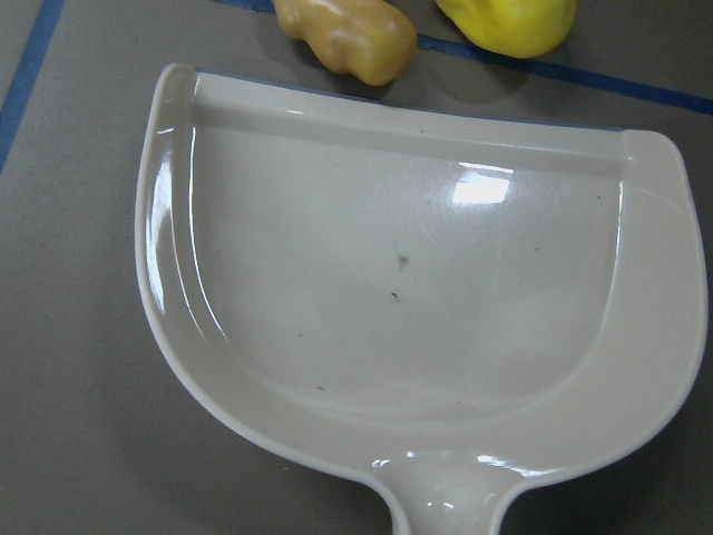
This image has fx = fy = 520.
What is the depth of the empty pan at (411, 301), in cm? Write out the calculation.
True size: about 17.8 cm
Edges: (387, 504), (441, 115)
Size in the image = sqrt((441 - 387)^2 + (504 - 115)^2) = 393 px
Distance = focal length * true size / size in the image = 520 * 17.8 / 393 = 23.6 cm
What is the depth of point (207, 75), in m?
0.24
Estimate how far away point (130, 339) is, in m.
0.21
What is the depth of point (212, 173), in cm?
23.4
